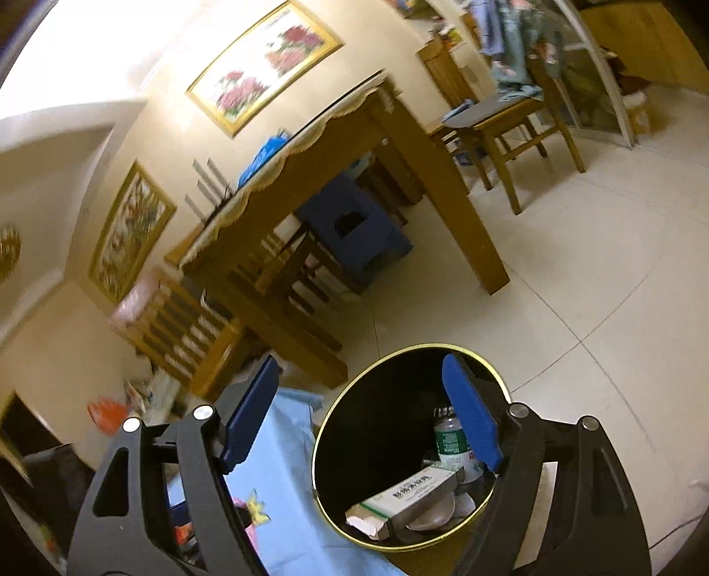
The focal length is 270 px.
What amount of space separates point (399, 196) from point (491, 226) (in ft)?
3.141

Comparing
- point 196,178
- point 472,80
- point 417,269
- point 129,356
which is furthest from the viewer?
point 129,356

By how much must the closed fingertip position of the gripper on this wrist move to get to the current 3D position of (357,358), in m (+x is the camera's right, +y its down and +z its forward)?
(-0.007, 0.269, 0.986)

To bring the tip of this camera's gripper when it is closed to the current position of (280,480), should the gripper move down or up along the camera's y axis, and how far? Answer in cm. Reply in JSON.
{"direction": "down", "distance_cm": 19.7}

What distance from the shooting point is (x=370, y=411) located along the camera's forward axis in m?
0.346

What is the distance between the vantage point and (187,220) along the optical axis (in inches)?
83.83

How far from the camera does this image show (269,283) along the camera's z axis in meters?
1.053

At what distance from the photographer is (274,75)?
5.234 ft

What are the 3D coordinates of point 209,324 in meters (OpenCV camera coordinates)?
(-0.770, 0.202, 1.252)

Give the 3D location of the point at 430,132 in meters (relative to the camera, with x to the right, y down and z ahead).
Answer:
(0.398, -0.843, 1.298)

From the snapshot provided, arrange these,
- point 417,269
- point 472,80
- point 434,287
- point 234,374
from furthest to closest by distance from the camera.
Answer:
point 472,80 > point 417,269 > point 434,287 > point 234,374

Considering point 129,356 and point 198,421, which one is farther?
point 129,356

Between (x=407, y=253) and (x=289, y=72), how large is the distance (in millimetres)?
1698

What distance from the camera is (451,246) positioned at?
1.222 meters

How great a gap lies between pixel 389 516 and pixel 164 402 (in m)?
1.510

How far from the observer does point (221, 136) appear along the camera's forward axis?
1.801m

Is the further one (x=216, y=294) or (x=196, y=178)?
(x=196, y=178)

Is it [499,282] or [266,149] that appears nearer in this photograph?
[499,282]

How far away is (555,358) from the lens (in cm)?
54.9

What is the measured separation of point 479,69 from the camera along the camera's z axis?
1274mm

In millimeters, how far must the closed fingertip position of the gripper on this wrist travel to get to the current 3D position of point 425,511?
258

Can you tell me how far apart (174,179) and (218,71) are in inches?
41.35

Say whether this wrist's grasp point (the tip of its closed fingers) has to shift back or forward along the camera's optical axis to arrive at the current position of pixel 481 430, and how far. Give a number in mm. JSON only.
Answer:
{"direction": "back", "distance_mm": 56}

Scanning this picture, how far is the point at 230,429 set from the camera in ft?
0.234

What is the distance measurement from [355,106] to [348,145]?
0.102m

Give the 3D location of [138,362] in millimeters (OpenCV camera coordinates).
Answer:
(-2860, 1001, 2573)

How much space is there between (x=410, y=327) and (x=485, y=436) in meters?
0.988
